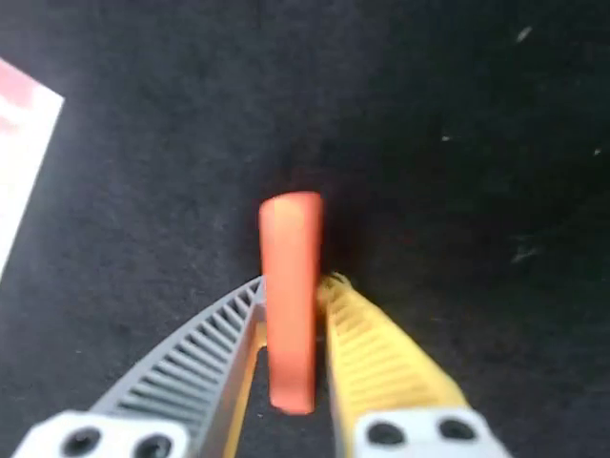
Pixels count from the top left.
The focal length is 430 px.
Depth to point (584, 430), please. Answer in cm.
14.1
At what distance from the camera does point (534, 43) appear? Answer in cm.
9.6
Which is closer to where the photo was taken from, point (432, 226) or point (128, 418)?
point (128, 418)
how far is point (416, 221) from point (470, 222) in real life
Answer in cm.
1.4
